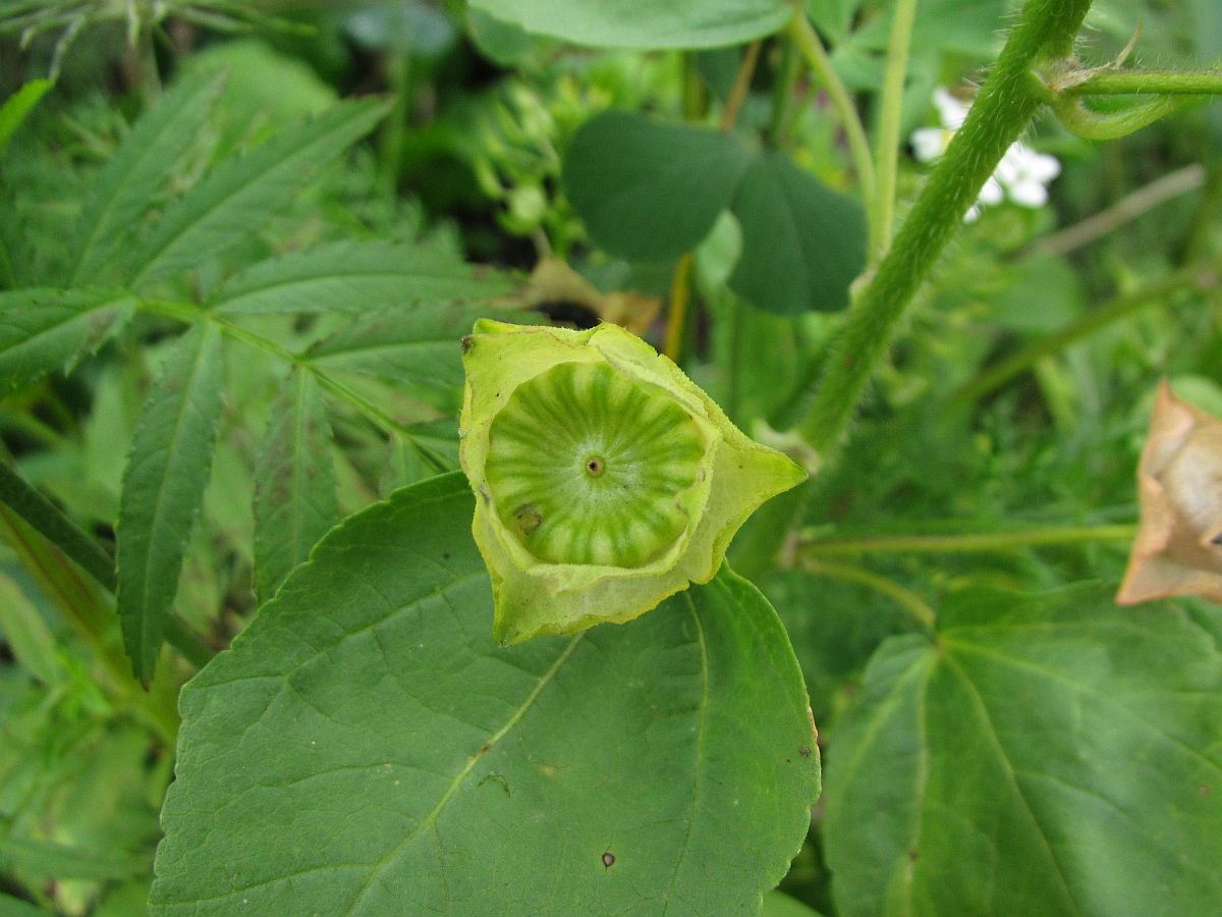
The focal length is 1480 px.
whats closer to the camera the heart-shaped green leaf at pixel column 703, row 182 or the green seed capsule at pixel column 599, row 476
The green seed capsule, it seems.
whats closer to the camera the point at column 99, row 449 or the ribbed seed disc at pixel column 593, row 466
The ribbed seed disc at pixel column 593, row 466, it seems.
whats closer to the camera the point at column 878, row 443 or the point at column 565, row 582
The point at column 565, row 582, it seems.
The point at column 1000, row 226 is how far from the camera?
13.8 cm.
